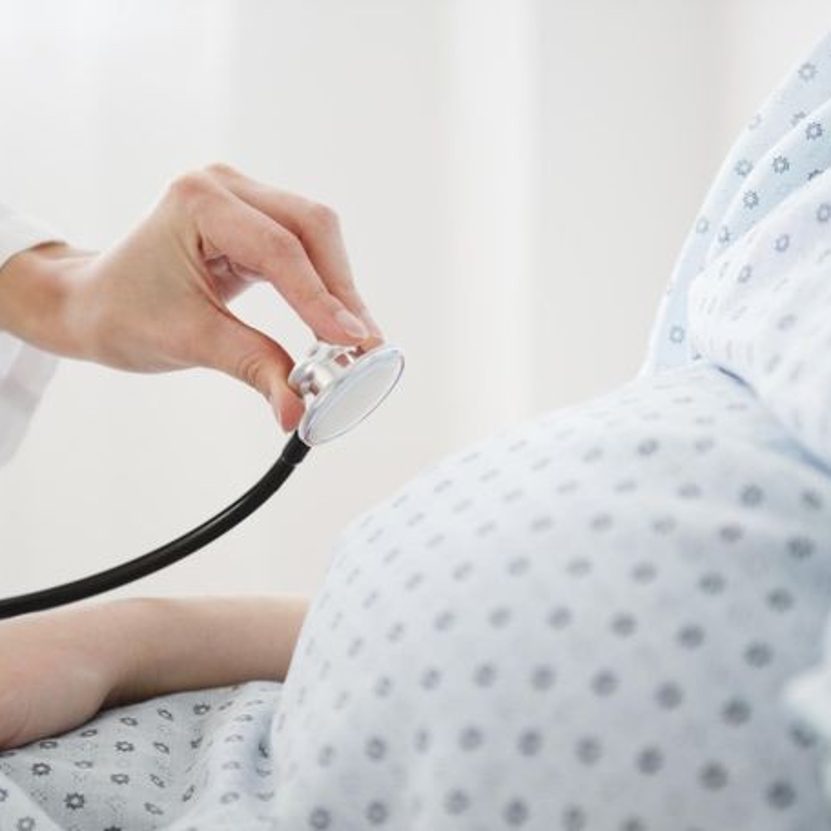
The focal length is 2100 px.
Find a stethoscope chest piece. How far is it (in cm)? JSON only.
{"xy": [343, 387], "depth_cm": 73.6}
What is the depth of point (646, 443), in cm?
62.4
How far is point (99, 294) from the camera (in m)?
0.82
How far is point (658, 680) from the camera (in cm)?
56.8
